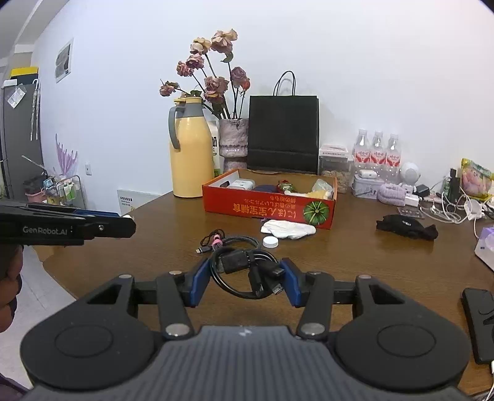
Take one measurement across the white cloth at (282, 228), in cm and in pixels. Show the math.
Physical size ≈ 11.5 cm
Opposite edges: (261, 227), (315, 232)
Apparent size = sqrt((315 - 261)^2 + (232 - 227)^2) = 54 px
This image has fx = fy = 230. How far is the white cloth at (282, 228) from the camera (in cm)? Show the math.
Distance from the camera = focal length * physical size / apparent size = 230 * 11.5 / 54 = 49.0 cm
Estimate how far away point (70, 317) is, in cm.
4.9
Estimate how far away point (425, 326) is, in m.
0.04
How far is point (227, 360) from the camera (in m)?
0.04
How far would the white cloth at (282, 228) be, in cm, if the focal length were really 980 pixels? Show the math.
Distance from the camera = focal length * physical size / apparent size = 980 * 11.5 / 54 = 208.7 cm
